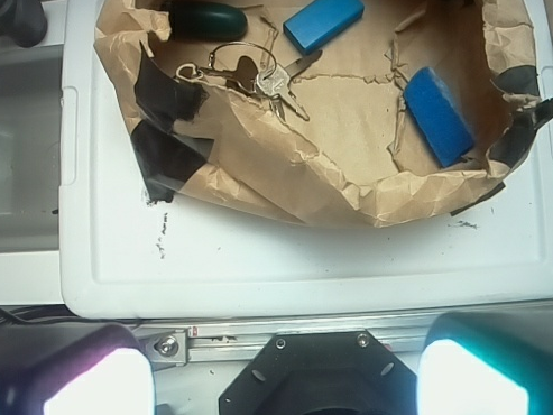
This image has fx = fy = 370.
the point at 434,245–the point at 504,293 distance (centimetres)	7.2
the white plastic lid at 303,266 z-depth (centimetres)	30.2
depth to the point at 472,114 (centimetres)	29.1
